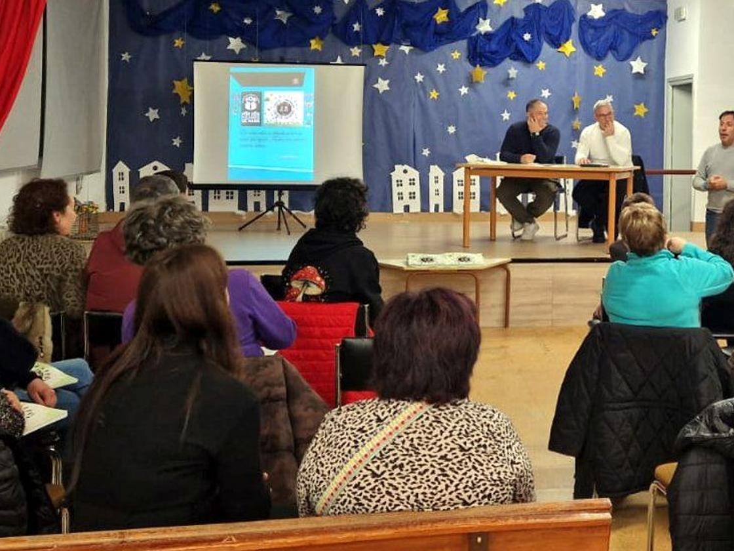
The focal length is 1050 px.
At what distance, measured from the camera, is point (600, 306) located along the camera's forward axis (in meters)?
4.64

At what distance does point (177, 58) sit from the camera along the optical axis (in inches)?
411

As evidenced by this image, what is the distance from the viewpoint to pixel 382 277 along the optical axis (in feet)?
23.1

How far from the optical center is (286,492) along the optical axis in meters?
2.87

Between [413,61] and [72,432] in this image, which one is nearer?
[72,432]

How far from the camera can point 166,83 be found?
34.3 ft

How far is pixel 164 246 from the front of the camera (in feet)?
10.7

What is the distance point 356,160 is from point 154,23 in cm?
243

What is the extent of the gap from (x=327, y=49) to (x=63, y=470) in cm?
813

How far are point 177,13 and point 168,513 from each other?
9100 mm

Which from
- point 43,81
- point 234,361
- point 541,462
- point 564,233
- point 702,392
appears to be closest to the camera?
point 234,361

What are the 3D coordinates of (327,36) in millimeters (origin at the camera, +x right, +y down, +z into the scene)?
(-403, -2430, 10635)

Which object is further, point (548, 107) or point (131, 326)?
point (548, 107)

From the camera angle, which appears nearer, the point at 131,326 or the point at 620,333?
the point at 131,326

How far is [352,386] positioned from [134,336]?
1.48 m

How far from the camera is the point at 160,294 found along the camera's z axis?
2.05 metres

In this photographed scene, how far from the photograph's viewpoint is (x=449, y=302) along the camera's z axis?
202cm

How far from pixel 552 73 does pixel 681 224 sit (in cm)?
210

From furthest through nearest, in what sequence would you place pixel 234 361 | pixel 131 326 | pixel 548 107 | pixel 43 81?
pixel 548 107 → pixel 43 81 → pixel 131 326 → pixel 234 361

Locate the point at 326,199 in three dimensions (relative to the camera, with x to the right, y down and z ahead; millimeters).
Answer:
(-170, -317, 4341)

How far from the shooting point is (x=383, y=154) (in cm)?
1087

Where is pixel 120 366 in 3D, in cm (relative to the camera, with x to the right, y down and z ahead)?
(-48, 18, 202)

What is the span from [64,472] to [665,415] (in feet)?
5.97
